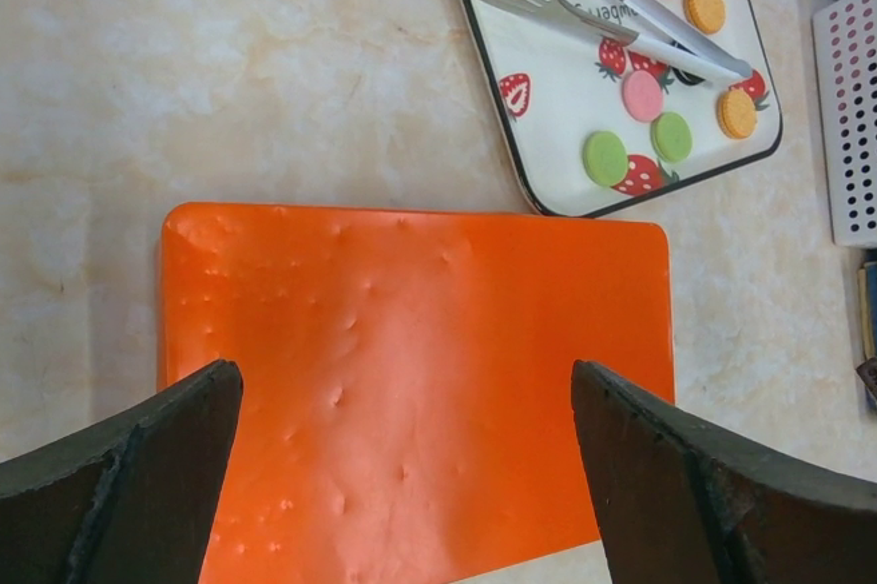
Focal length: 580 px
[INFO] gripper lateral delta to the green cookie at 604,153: 162 mm to the right.
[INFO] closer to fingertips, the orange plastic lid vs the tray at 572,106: The orange plastic lid.
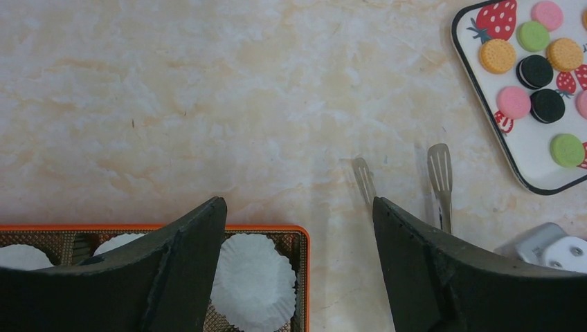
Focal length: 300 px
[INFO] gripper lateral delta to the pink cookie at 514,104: 285 mm to the right.
